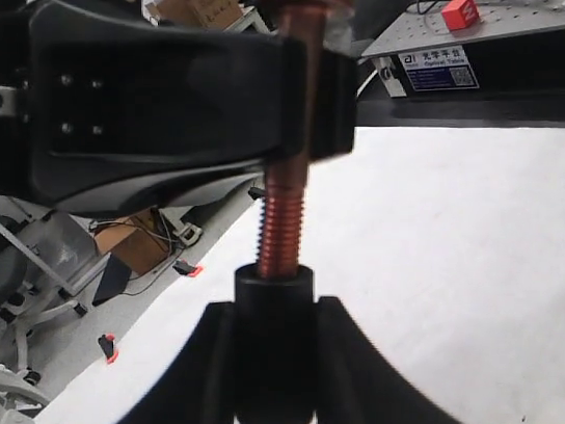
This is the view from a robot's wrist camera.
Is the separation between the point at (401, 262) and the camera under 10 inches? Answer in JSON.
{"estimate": false}
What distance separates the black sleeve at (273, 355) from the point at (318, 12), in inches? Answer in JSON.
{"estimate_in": 2.8}
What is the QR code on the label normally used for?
It is scanned with a phone or reader to open a link or get information.
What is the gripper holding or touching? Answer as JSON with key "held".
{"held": "a reddish-brown rod with a ribbed lower part"}
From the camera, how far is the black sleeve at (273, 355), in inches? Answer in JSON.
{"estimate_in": 4.2}
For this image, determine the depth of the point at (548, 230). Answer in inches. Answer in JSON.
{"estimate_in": 17.3}
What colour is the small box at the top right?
Red
